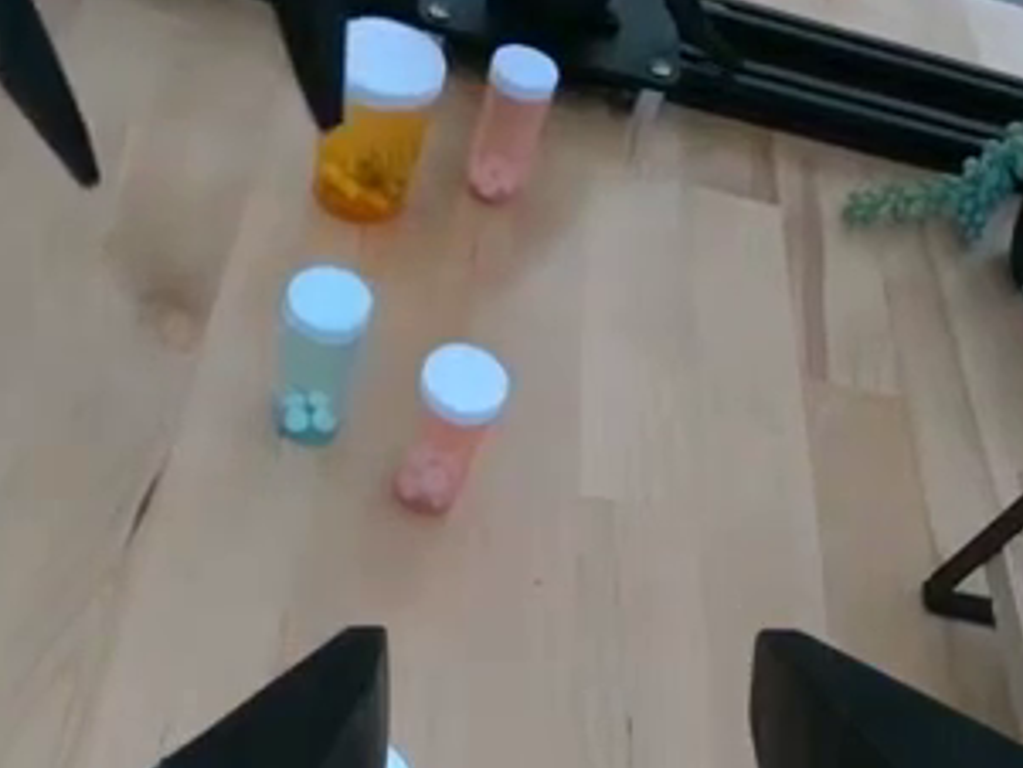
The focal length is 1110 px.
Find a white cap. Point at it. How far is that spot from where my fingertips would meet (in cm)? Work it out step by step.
Where the fingertips would meet: at (576, 695), depth ~ 10.9 cm
White cap: at (463, 375), depth ~ 33.4 cm
Ahead = object depth - fingertip depth = 33.4 - 10.9 = 22.5 cm
Right of the fingertips ~ -1.2 cm
Down from the fingertips ~ -5.9 cm
Distance = sqrt(ahead**2 + right**2 + down**2) = sqrt(22.5**2 + (-1.2)**2 + (-5.9)**2) = 23.3 cm
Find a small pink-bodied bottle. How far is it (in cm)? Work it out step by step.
Location: (525, 73)
Edge pixels: (493, 203), (529, 47)
Apparent span = sqrt((529 - 493)**2 + (203 - 47)**2) = 160 px
Actual span ~ 6.4 cm
Distance = focal length * actual span / apparent span = 1110 * 6.4 / 160 = 44.4 cm
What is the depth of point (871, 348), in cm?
47.7
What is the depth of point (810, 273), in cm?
49.6
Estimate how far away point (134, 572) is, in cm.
34.2
